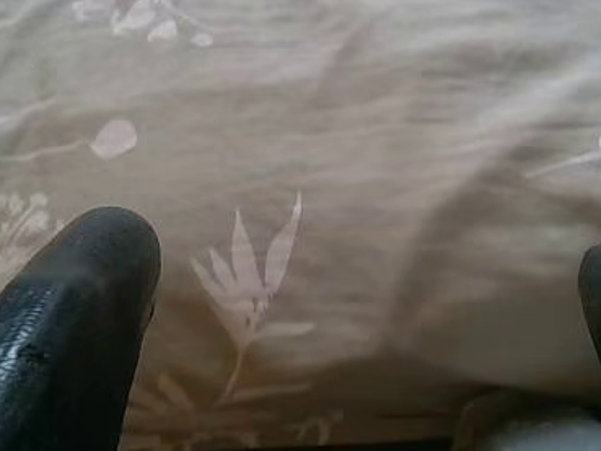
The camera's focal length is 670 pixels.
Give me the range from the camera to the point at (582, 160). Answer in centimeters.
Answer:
27.2 centimeters
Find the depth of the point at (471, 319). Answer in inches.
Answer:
10.8 inches
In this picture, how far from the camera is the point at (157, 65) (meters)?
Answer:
0.332 meters
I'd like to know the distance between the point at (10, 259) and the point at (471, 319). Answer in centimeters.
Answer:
21.0 centimeters
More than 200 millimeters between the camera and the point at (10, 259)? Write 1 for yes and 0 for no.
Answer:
1
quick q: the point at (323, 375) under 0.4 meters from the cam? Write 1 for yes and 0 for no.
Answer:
1
